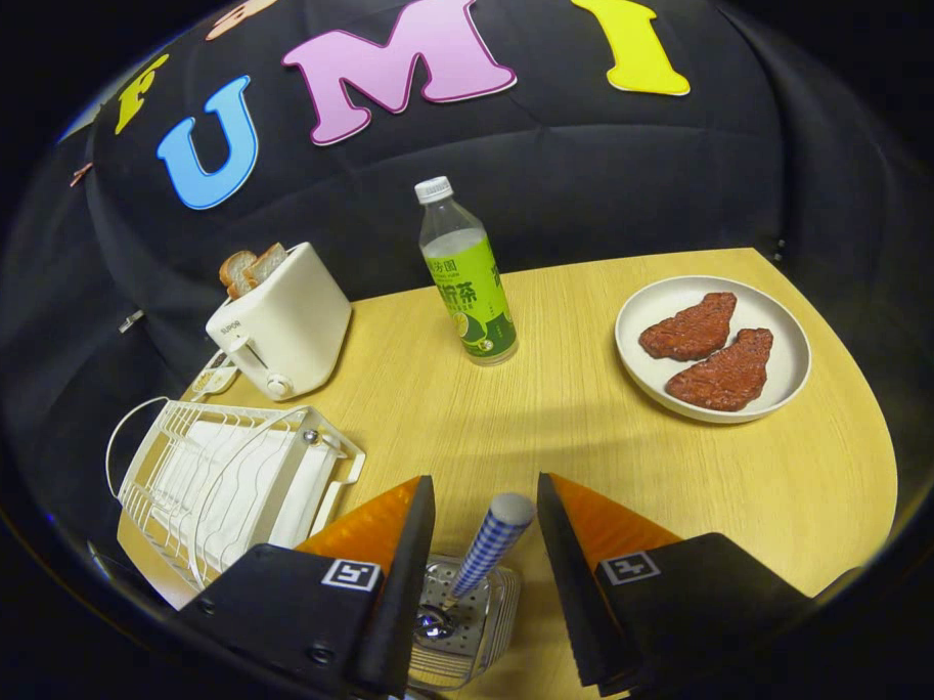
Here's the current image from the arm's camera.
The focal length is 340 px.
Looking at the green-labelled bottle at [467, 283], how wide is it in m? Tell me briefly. I'd say 0.058 m.
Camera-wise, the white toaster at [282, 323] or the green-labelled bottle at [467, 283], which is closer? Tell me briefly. The green-labelled bottle is nearer the lens.
